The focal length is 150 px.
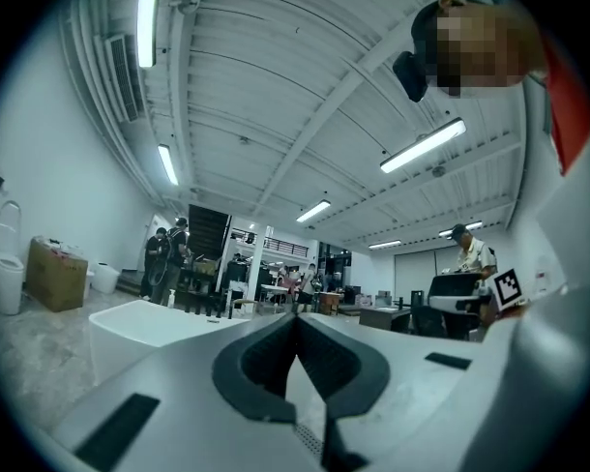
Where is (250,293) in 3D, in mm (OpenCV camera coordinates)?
(-1173, 1537, 3643)

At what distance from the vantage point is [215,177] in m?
2.874

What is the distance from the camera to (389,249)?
17.467 ft

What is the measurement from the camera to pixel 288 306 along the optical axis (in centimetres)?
419.5

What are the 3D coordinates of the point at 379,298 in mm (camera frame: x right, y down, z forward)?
(3271, 2394, 4925)

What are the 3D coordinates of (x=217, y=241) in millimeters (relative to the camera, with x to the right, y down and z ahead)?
(-2645, 173, 4606)

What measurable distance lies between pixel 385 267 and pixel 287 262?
12.993ft

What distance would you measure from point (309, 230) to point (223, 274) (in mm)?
2933

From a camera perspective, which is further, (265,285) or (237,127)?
(265,285)

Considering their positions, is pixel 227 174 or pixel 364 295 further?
pixel 364 295

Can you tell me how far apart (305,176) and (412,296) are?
4945 millimetres

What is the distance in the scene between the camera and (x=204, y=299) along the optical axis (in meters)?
2.976

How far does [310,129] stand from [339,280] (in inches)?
215.30

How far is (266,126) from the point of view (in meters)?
1.703

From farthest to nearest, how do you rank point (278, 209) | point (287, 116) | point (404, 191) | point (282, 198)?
1. point (278, 209)
2. point (282, 198)
3. point (404, 191)
4. point (287, 116)

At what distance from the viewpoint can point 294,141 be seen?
1907 mm

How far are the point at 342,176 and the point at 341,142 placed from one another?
71.9 centimetres

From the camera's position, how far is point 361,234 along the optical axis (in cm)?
481.2

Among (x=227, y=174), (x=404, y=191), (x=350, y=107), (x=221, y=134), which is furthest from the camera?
(x=227, y=174)

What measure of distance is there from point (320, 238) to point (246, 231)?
9.276 ft

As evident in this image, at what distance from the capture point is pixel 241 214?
4076 millimetres

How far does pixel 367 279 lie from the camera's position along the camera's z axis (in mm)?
5720

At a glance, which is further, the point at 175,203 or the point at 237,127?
the point at 175,203
